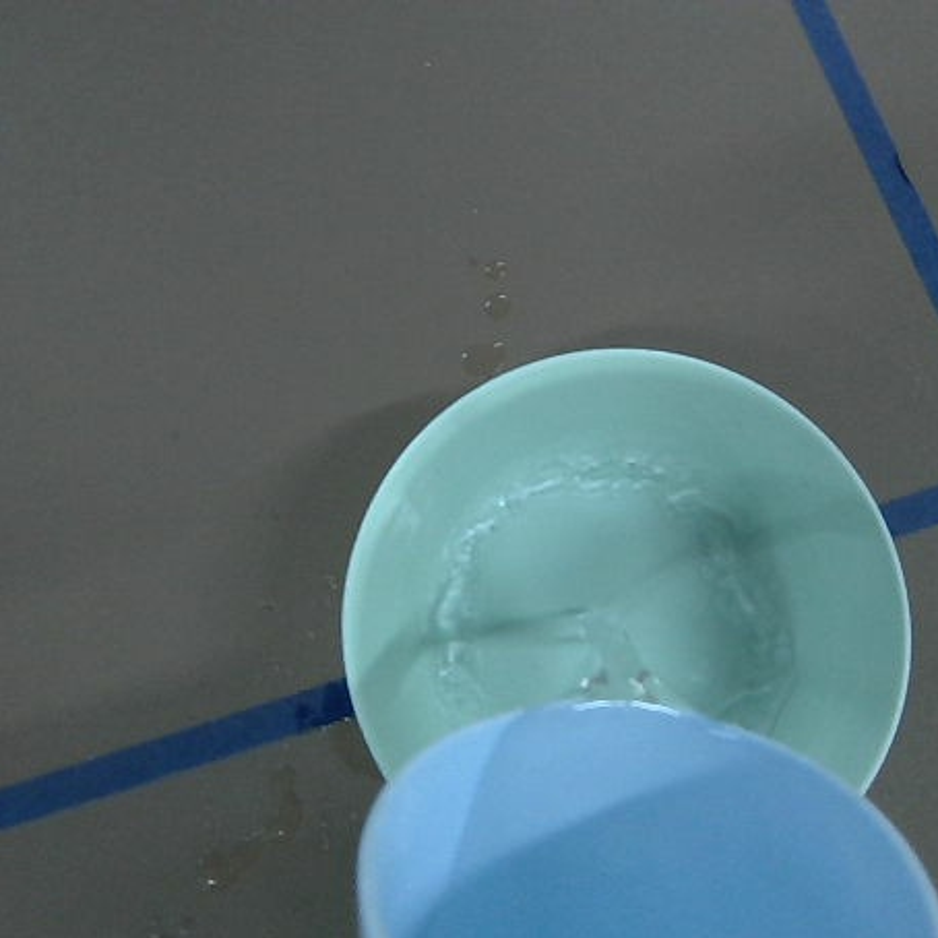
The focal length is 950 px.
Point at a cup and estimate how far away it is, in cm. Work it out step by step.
Pixel: (571, 846)
Opposite edges: (360, 847), (908, 847)
Size in pixels = 908 − 360 = 548 px
Real size ≈ 8.9 cm
Depth = focal length × real size / size in pixels = 950 × 8.9 / 548 = 15.4 cm
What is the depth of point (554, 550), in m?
0.245
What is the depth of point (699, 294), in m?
0.269
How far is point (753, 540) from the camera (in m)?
0.237
